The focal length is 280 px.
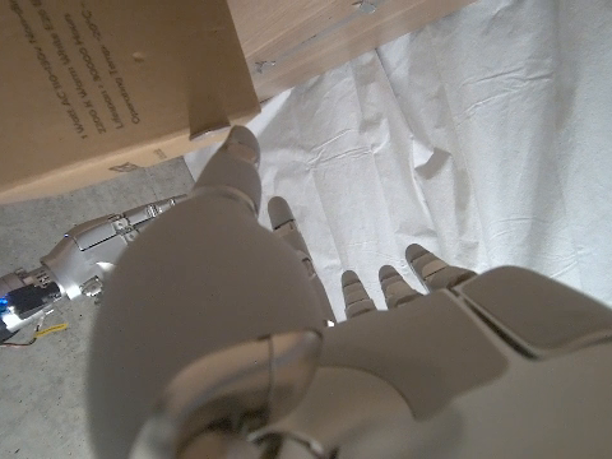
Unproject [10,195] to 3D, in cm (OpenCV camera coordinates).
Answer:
(-15.0, -1.5, 15.3)

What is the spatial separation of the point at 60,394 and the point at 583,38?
1.362m

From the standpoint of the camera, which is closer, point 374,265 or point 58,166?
point 58,166

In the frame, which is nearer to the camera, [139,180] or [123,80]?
[123,80]

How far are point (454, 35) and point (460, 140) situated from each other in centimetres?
18.8

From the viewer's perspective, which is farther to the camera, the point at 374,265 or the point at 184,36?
the point at 374,265

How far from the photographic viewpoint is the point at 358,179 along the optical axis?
2.441 feet

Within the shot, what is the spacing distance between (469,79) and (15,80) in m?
0.678

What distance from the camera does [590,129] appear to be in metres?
0.492

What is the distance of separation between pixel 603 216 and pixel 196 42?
721mm

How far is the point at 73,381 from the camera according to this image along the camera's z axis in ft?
2.608

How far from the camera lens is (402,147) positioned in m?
0.659

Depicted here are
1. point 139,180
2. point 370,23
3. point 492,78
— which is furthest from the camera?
point 139,180

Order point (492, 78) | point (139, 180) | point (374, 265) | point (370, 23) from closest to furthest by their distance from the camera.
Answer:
point (370, 23) < point (492, 78) < point (374, 265) < point (139, 180)

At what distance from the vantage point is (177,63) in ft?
0.516

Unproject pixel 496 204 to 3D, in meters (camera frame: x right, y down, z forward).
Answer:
(0.412, -0.049, 0.591)

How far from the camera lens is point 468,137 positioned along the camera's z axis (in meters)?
0.593

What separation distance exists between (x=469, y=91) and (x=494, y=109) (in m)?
0.059

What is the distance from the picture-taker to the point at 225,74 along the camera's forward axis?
167 mm

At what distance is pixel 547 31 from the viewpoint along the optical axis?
48.8 centimetres

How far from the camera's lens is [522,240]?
58.6 cm

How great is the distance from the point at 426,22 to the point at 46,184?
644mm

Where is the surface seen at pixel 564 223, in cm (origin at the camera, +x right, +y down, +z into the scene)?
(52.3, -1.0, 54.6)
